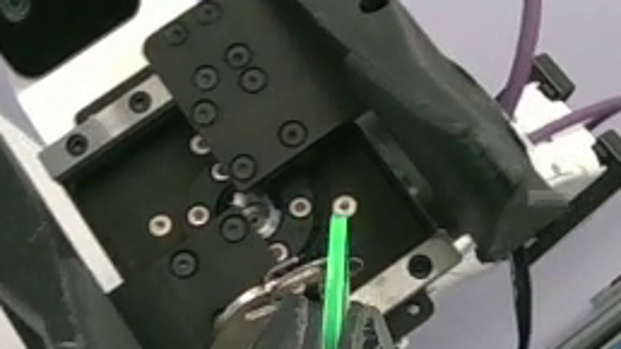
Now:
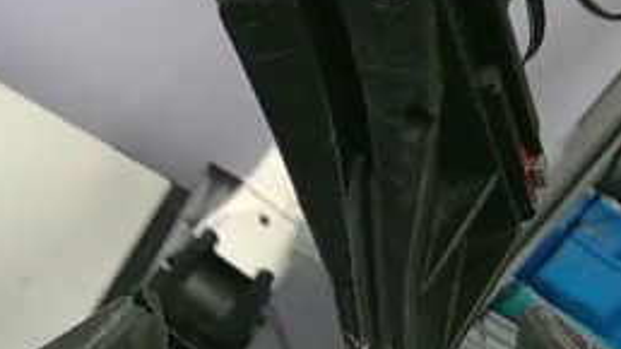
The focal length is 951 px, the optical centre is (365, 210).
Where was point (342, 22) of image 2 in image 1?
moved
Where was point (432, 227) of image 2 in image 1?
out of view
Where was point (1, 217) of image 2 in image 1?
hidden
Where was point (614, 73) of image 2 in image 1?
out of view
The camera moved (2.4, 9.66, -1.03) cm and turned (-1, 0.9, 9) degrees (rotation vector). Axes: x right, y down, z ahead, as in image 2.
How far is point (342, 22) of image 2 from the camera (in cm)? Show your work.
Same point in image 1: it moved, so can't triangulate
Estimated depth: about 24.4 cm
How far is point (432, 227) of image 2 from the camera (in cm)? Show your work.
Same point in image 1: out of view, so can't triangulate
Estimated depth: about 25.4 cm
